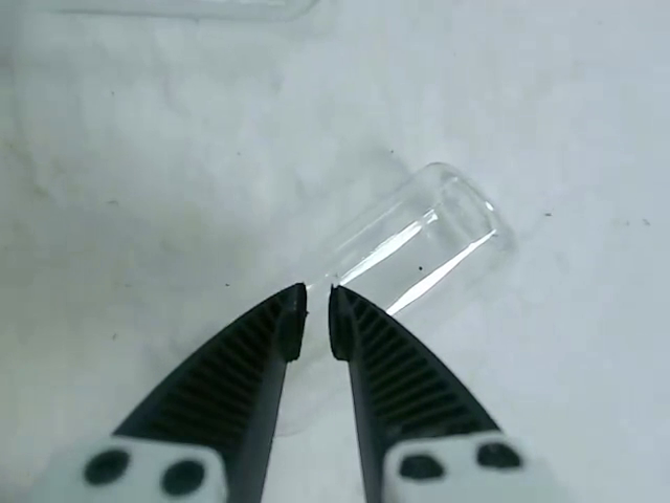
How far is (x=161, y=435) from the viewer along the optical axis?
8.5cm

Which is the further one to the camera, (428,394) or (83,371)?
(83,371)

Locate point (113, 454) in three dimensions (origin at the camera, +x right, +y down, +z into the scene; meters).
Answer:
(-0.035, 0.034, 0.078)

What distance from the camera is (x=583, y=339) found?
0.209m

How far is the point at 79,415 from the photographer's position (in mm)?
183

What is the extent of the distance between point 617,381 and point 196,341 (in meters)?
0.183

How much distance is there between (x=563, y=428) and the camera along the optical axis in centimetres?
20.9

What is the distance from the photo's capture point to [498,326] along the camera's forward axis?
205mm

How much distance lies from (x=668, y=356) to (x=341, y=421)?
14.9cm

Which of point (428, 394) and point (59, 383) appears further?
point (59, 383)

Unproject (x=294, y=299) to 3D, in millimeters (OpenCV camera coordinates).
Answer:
(-10, 15, 131)

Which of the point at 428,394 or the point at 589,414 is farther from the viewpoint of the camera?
the point at 589,414

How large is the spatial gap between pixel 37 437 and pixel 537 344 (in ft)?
0.671

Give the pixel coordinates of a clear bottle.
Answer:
[424,236]

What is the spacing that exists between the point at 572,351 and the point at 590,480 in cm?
5.8

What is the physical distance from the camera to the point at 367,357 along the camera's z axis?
0.357 feet

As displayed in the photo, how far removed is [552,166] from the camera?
206mm

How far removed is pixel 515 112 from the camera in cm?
20.5
